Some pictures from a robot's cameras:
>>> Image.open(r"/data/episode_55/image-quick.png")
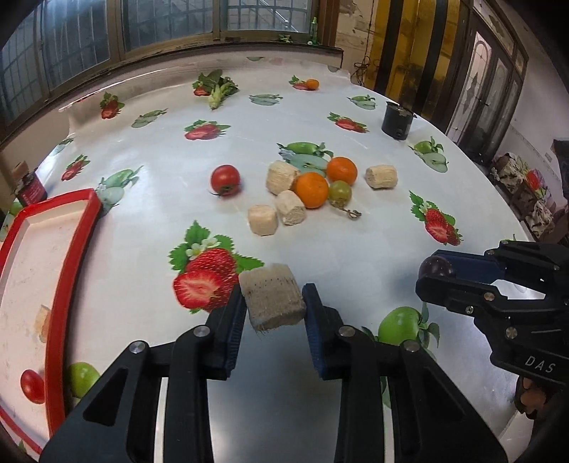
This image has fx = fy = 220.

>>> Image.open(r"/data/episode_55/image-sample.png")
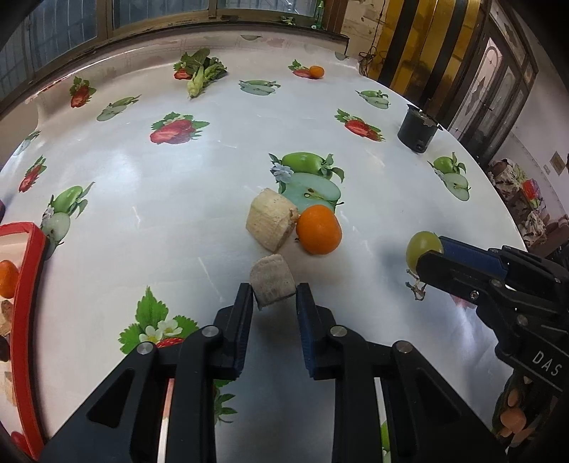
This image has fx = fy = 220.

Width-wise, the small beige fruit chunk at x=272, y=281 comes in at 2.3 centimeters.
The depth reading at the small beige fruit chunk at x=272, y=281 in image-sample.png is 11.7 centimeters.
